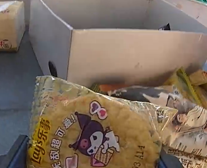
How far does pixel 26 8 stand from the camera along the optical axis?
37.9 centimetres

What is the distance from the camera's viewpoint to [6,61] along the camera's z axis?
0.30 m

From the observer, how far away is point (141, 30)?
0.21 metres

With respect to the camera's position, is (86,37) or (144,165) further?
(86,37)

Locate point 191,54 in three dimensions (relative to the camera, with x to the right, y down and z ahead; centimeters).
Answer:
(15.3, -5.1, 29.4)

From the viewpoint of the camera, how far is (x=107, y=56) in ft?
0.70

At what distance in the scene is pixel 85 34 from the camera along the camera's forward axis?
17.9 cm

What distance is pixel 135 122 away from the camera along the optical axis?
0.323 ft

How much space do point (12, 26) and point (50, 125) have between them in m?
0.26

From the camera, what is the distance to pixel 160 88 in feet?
0.67

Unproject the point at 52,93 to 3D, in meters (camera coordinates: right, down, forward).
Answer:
(-0.030, 0.006, 0.108)

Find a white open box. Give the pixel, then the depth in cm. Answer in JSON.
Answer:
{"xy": [136, 51], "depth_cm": 22.7}

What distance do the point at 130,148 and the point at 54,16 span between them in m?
0.17

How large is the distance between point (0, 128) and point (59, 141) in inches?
5.92

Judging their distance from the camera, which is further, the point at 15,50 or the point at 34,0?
the point at 15,50

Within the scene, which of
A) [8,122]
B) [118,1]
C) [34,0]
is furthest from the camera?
[118,1]

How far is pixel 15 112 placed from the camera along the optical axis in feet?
0.74
